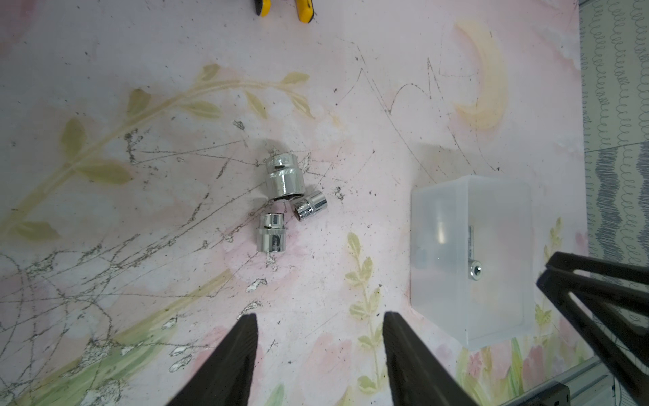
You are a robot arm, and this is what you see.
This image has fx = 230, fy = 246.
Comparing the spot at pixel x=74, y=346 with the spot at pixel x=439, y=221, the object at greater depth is the spot at pixel x=439, y=221.
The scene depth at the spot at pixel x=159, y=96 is 173mm.
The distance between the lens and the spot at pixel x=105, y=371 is 154mm.
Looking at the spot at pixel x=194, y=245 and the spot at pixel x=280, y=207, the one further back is the spot at pixel x=280, y=207.
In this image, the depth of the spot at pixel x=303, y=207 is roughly 200mm.
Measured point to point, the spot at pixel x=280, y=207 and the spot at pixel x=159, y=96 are 123mm apart.
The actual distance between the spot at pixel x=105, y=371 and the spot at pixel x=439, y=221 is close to 291mm.
